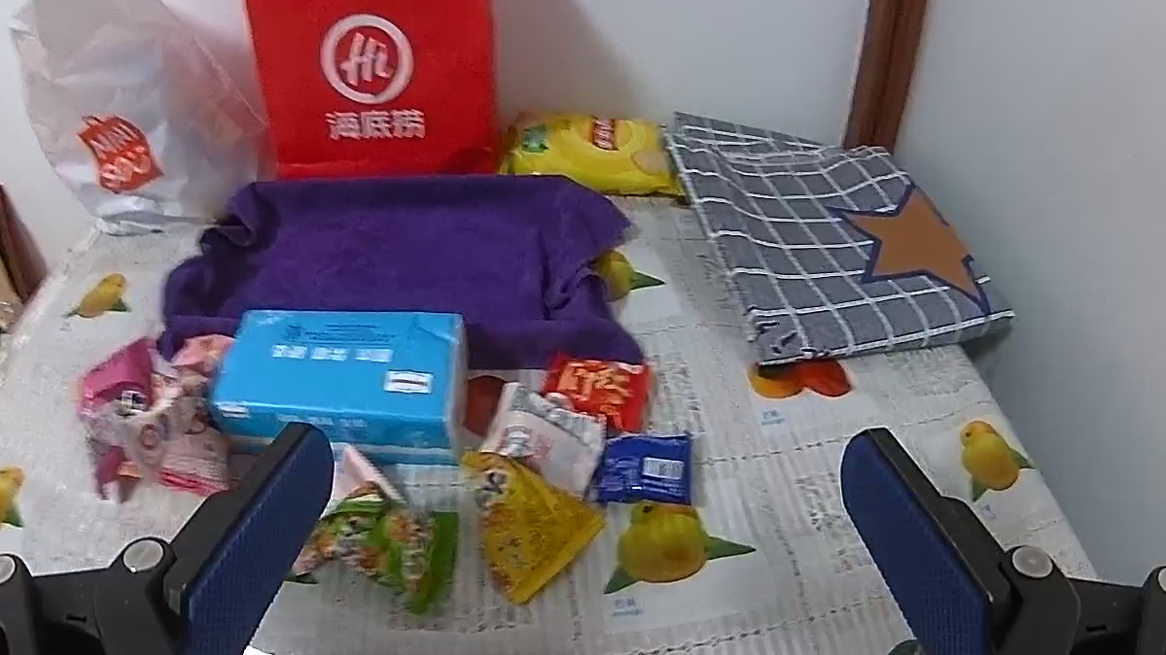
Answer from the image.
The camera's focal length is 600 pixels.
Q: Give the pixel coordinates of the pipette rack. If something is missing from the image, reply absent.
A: absent
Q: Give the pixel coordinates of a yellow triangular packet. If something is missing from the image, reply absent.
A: x=533, y=527
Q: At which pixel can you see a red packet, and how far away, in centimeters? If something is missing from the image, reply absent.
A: x=596, y=391, 37.4 centimeters
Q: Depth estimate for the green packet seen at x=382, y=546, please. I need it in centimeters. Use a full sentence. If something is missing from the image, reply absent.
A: Relative to the camera, the green packet seen at x=382, y=546 sits at a depth of 26.0 centimeters.
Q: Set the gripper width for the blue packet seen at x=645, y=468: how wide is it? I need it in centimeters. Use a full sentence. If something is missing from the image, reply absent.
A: In reality, the blue packet seen at x=645, y=468 is 5.7 centimeters wide.
